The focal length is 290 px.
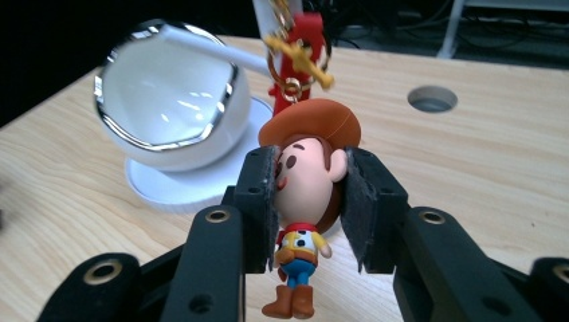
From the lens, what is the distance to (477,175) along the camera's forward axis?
0.793 ft

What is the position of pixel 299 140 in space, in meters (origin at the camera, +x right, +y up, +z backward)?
(0.006, 0.008, -0.110)

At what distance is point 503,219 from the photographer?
21.3cm

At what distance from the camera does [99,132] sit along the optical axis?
0.384 metres

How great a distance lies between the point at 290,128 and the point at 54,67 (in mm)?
1017

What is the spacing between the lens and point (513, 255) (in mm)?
196

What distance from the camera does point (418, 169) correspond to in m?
0.256

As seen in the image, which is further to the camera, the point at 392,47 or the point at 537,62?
the point at 392,47

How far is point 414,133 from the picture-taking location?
0.285 metres

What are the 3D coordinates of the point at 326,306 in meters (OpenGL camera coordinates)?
(0.028, -0.097, -0.193)

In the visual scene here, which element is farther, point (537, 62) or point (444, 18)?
point (444, 18)

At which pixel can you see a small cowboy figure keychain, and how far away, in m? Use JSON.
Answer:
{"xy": [303, 201], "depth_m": 0.093}

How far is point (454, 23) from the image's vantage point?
4.179 feet

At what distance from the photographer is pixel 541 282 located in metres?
0.055

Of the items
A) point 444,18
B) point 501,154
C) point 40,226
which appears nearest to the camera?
point 501,154

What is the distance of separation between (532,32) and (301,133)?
1944mm

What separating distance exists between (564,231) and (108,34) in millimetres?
1164

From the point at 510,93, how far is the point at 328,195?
31.1 cm
